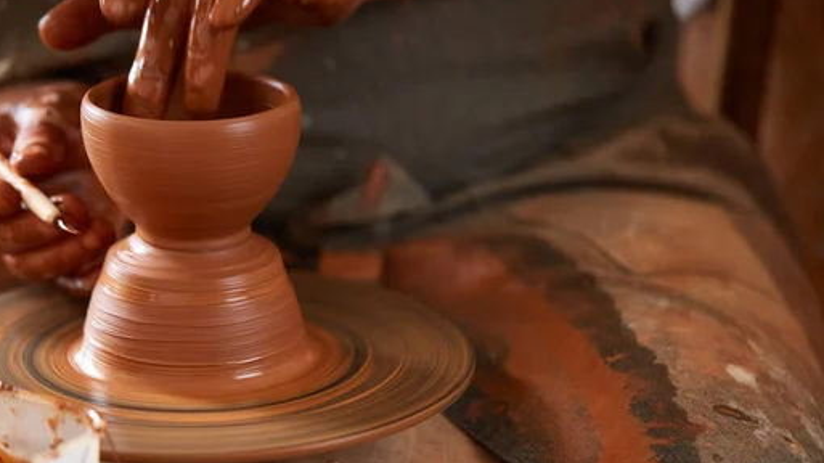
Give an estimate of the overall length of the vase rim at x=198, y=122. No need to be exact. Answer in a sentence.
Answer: The length of the vase rim at x=198, y=122 is about 11 cm.
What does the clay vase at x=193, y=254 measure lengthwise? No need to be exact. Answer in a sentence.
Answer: Judging from the image, the clay vase at x=193, y=254 is about 18 cm long.
